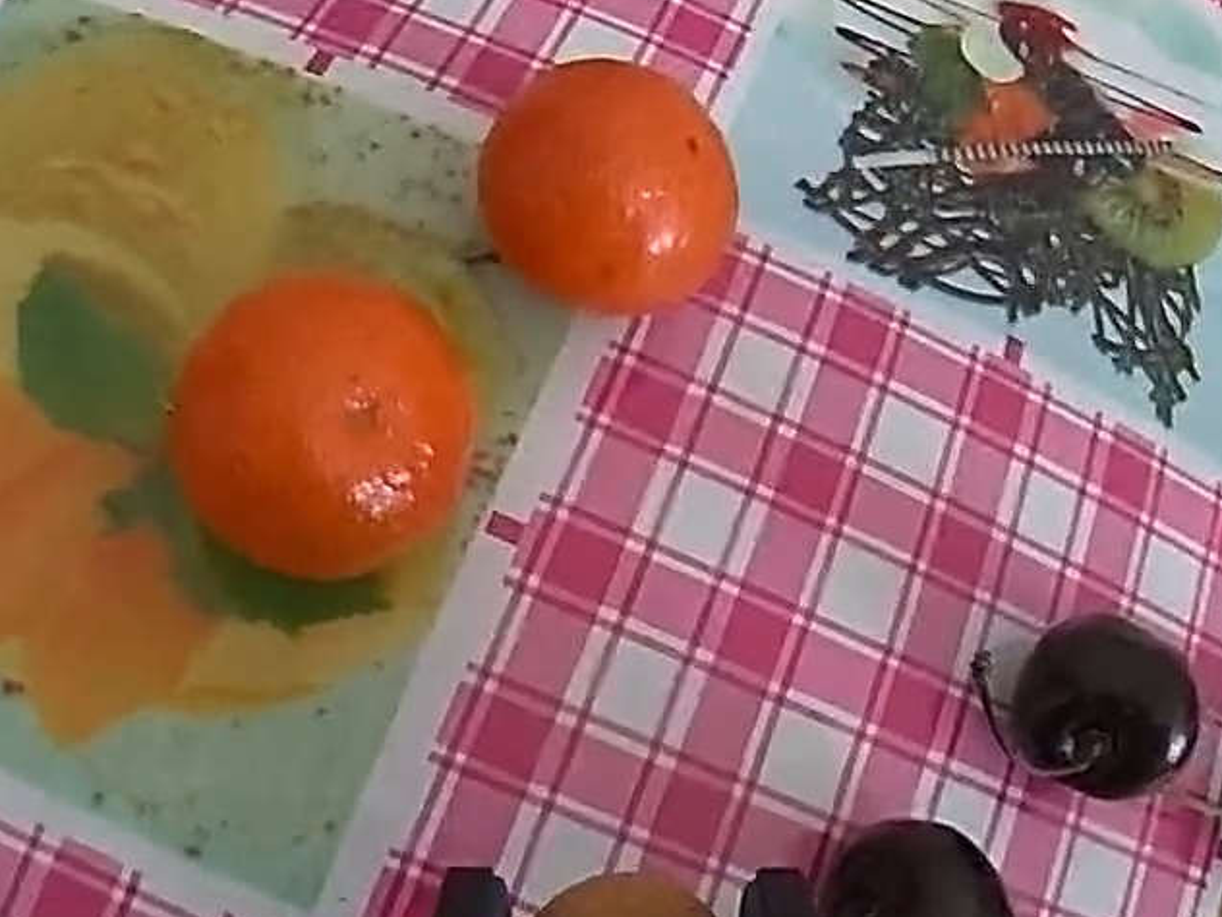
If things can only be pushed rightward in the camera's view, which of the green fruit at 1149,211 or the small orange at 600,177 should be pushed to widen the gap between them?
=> The green fruit.
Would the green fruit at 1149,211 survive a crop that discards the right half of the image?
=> No.
